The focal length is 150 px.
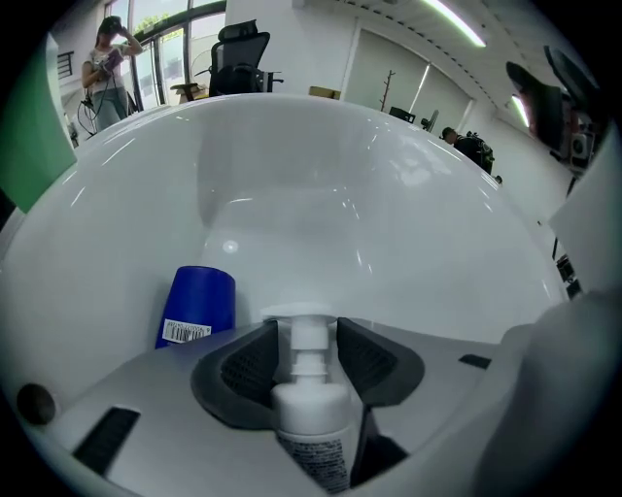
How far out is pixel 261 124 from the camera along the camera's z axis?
4.80 inches

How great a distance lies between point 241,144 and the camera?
0.129 m

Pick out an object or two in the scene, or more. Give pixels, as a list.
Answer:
- white bottle (311, 417)

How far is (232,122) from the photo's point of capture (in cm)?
11.1
